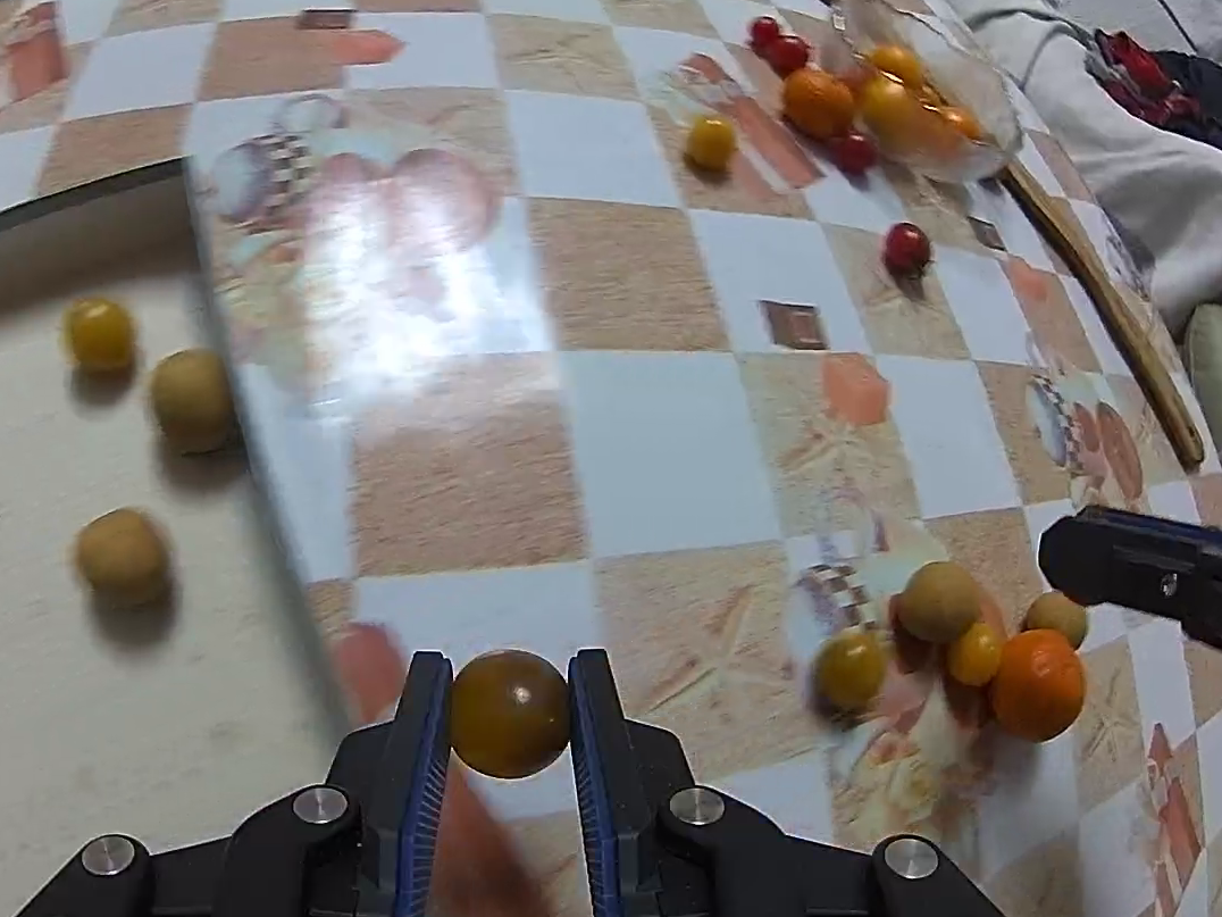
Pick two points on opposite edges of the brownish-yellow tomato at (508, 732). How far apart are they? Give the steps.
Actual span ≈ 2.3 cm
Opposite edges: (508, 649), (508, 780)
Apparent span = 780 - 649 = 131 px
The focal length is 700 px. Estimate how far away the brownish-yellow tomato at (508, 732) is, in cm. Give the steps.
Distance = focal length · actual span / apparent span = 700 · 2.3 / 131 = 12.3 cm
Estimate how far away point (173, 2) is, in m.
0.26
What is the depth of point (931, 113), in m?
0.24
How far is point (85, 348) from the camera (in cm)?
16.9
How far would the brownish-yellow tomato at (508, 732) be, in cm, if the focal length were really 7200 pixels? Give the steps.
Distance = focal length · actual span / apparent span = 7200 · 2.3 / 131 = 126.4 cm
